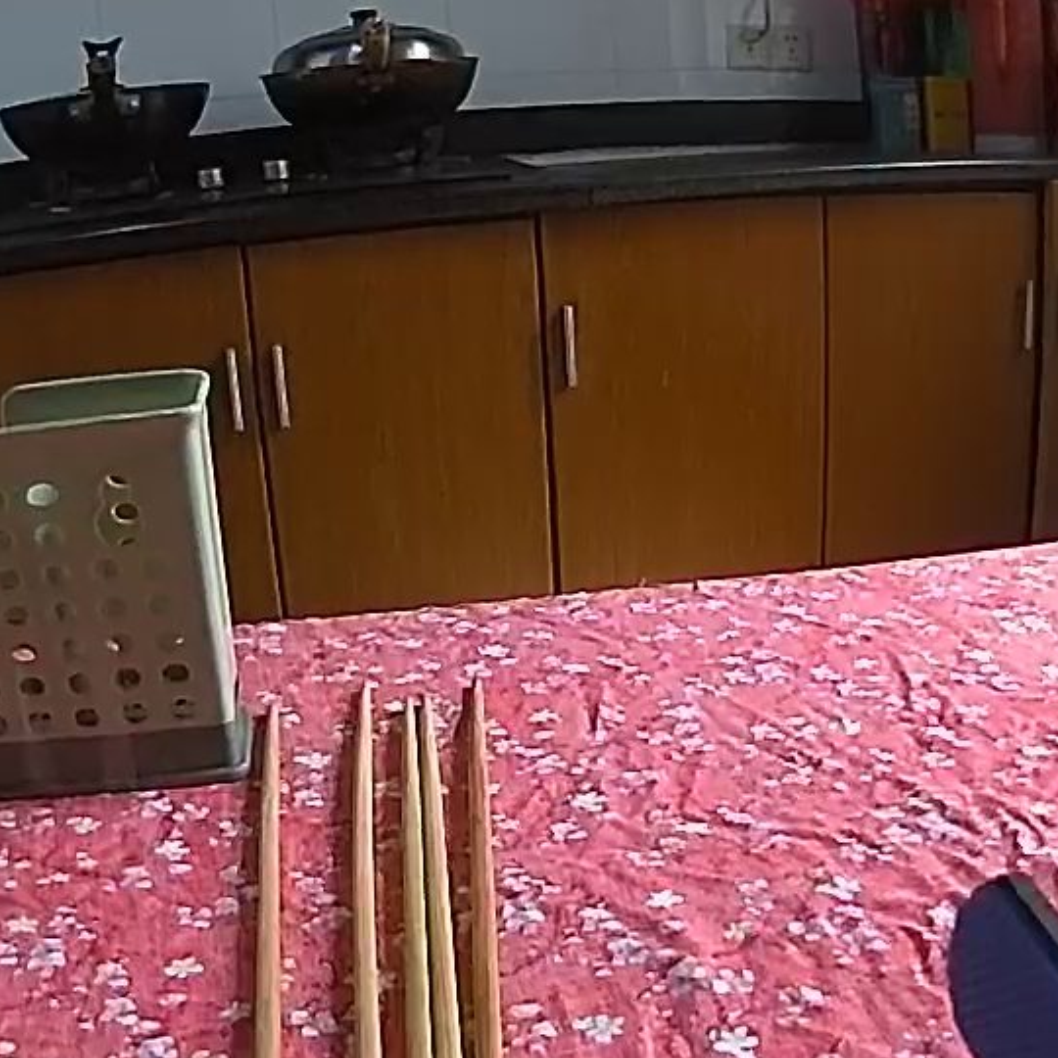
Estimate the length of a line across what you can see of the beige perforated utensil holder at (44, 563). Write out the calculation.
True size ≈ 15.6 cm
Edge pixels: (17, 387), (65, 792)
Apparent size = √((65 - 17)² + (792 - 387)²) = 408 px
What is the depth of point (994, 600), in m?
0.55
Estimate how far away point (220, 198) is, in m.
1.54
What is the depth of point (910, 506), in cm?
176.5
